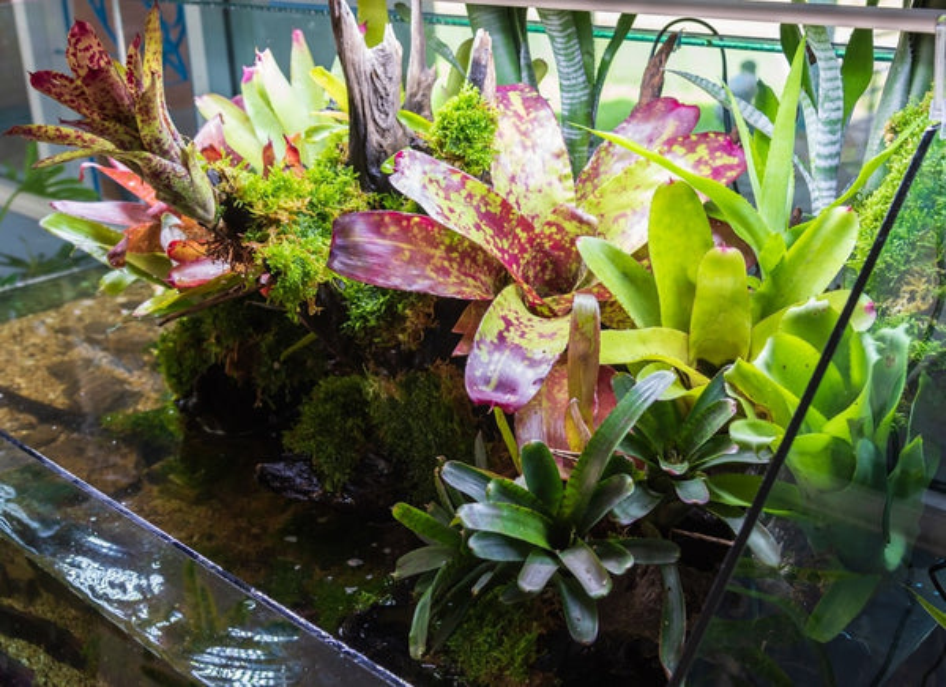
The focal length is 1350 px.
How far is the green moss clump at column 385, row 426 from the piece of bark at column 656, row 71?
(A) 15 inches
(B) 7 inches
(C) 21 inches
(D) 10 inches
Answer:
A
Let me know whether the green moss clump at column 385, row 426 is farther from the camera than 80 inches.
(A) No
(B) Yes
Answer:
A
Which is the closer of the two, the dark green leaf at column 609, row 443 or the piece of bark at column 656, row 71?
(A) the piece of bark
(B) the dark green leaf
Answer:
B
Point column 923, row 49 or point column 579, row 501, which one's closer?
(A) point column 923, row 49
(B) point column 579, row 501
Answer:
B
Where along the depth axis is the red leaf at column 412, row 256, counting from the camera?
(A) 83 inches
(B) 38 inches
Answer:
B
Is point column 913, row 471 or is point column 721, row 503 the farther one from the camera?
(A) point column 913, row 471
(B) point column 721, row 503
Answer:
B
How far is the bromeliad plant at column 521, row 230 away from the dark green leaf at column 609, row 443?
(A) 5 inches
(B) 9 inches
(C) 2 inches
Answer:
B
Measure point column 579, row 501 to the red leaf at column 412, row 256, straight line.
(A) 2 inches
(B) 4 inches
(C) 20 inches
(D) 9 inches
Answer:
D
